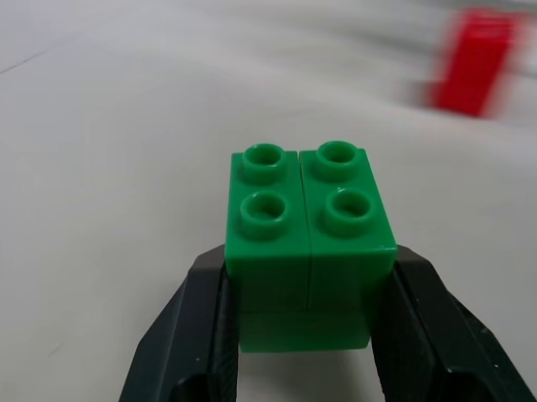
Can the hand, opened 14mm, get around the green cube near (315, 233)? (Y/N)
N
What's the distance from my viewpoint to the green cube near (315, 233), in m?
0.076m
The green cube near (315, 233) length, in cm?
4.9cm
